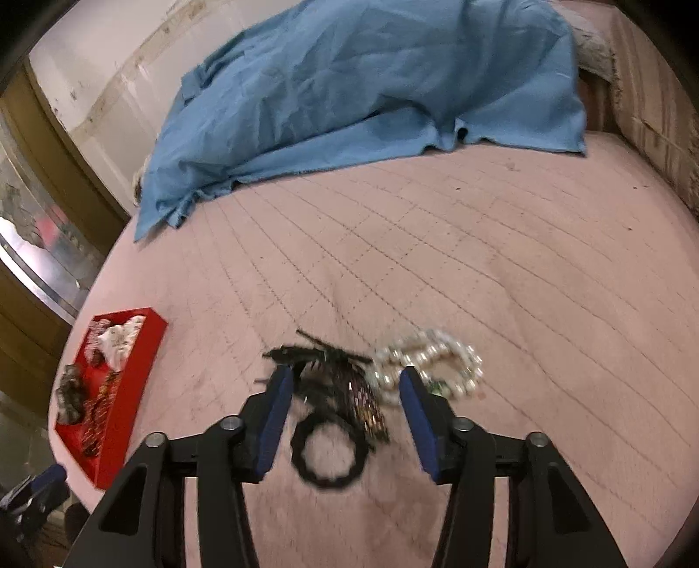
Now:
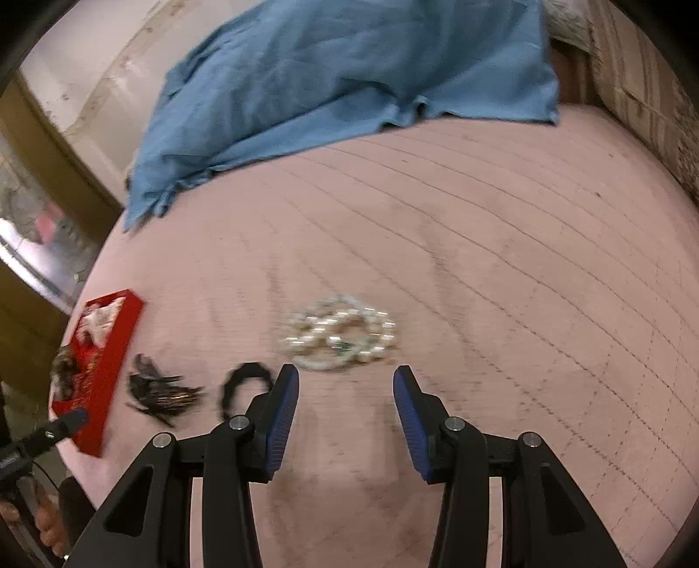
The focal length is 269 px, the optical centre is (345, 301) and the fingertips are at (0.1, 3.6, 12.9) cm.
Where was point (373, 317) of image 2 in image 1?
[465, 352]
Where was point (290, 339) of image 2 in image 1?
[380, 376]
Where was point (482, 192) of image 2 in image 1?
[536, 226]
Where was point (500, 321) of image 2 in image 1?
[575, 357]
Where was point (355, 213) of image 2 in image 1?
[418, 239]
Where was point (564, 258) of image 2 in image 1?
[615, 295]
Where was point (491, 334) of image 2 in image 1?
[570, 371]
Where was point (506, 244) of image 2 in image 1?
[568, 280]
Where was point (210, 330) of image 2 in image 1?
[264, 362]
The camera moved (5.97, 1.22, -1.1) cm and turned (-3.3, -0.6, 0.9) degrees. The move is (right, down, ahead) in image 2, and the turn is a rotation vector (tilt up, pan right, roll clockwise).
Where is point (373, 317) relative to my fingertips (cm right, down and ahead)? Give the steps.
Match in image 1: (465, 352)
Lens distortion: too large to triangulate
Depth by eye ~ 17.7 cm
Right of the camera = (x - centre x) * depth / focal length = (373 - 345) * 17.7 / 269 = 1.8 cm
Down from the camera = (y - centre y) * depth / focal length = (317 - 301) * 17.7 / 269 = 1.1 cm
Offset = (right, down, depth) - fingertips = (1.8, 1.1, 17.7) - (0.1, 3.6, 12.9) = (1.7, -2.5, 4.8) cm
Between the fingers? no
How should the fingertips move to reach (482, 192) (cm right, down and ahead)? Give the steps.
Match in image 1: (536, 226)
Lens distortion: too large to triangulate
Depth by eye ~ 20.1 cm
Right of the camera ~ 12.1 cm
Down from the camera ~ -9.6 cm
Offset = (right, down, depth) - fingertips = (12.1, -9.6, 20.1) - (0.1, 3.6, 12.9) = (12.0, -13.2, 7.2) cm
Between the fingers? no
